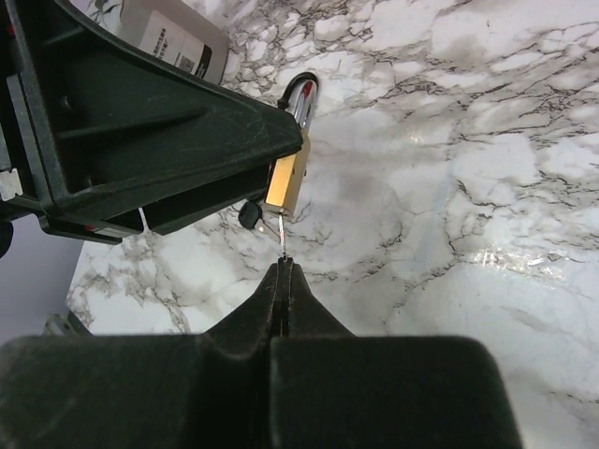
Say whether the point at (27, 196) sits closer to the lens than the point at (459, 280) does.
1: Yes
2: No
1
Say whether the point at (559, 405) sits closer to the lens than the point at (304, 379) does.
1: No
2: Yes
1
Say whether the point at (28, 223) sits closer to the lens than the point at (236, 196) does.
1: No
2: Yes
1
